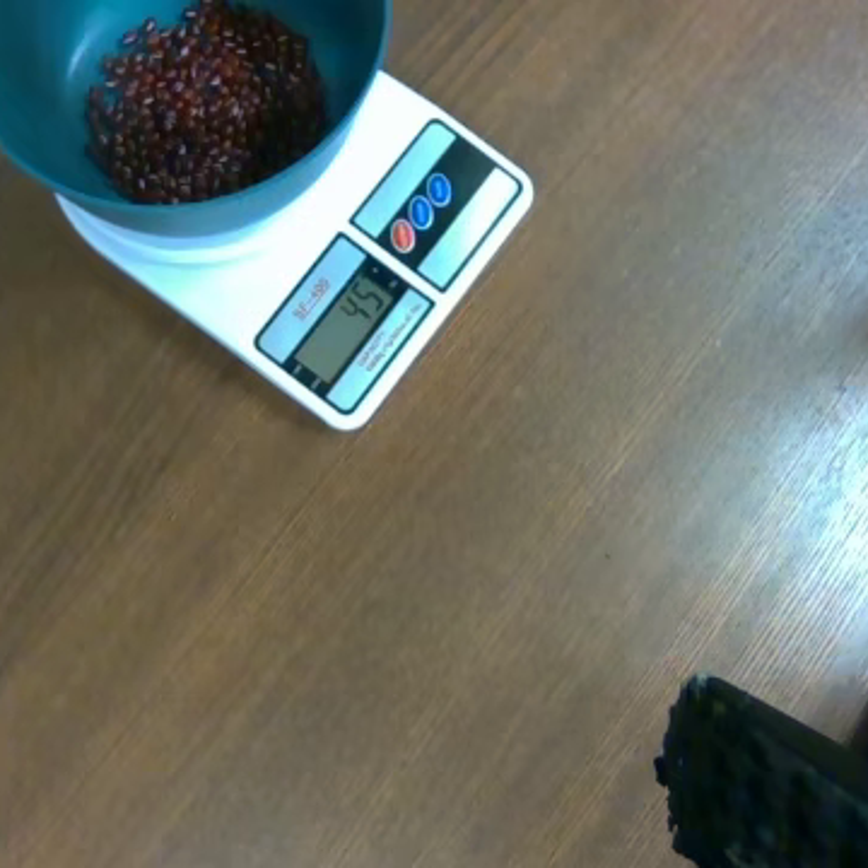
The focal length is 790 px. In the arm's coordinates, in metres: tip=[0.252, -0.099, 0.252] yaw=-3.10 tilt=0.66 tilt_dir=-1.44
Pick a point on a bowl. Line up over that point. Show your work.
Bowl: pixel (34, 44)
Going straight down, the gripper lands at: (354, 628)
Gap right in the picture ≈ -0.136 m
Gap up in the picture ≈ 0.246 m
Picture right, in the arm's axes = (cos(yaw), sin(yaw)) = (cos(-3.10), sin(-3.10)) = (-0.999, -0.042)
Picture up, in the arm's axes = (-sin(yaw), cos(yaw)) = (0.042, -0.999)
Move = gap right · picture right + gap up · picture up = -0.136 · (-0.999, -0.042) + 0.246 · (0.042, -0.999) = (0.146, -0.240) m
New position = tip + move = (0.252, -0.099) + (0.146, -0.240) = (0.398, -0.339) m
Distance to move = √(0.146² + (-0.240)²) = 0.281 m
Lined up to begin with (within 0.02 m)? 0.281 ≥ 0.02, so no
